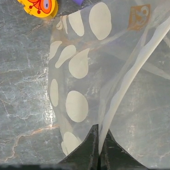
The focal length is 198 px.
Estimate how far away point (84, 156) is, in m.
0.087
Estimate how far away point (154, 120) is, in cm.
35.6
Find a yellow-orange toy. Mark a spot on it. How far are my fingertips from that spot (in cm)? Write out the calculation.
Where the fingertips would meet: pixel (100, 128), depth: about 14.9 cm
Yellow-orange toy: pixel (38, 3), depth: about 25.9 cm
Ahead = object depth - fingertip depth = 25.9 - 14.9 = 11.0 cm
Right of the fingertips: about -8.4 cm
Down from the fingertips: about -15.2 cm
Distance = sqrt(ahead^2 + right^2 + down^2) = sqrt(11.0^2 + (-8.4)^2 + (-15.2)^2) = 20.6 cm
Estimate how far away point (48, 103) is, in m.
0.330
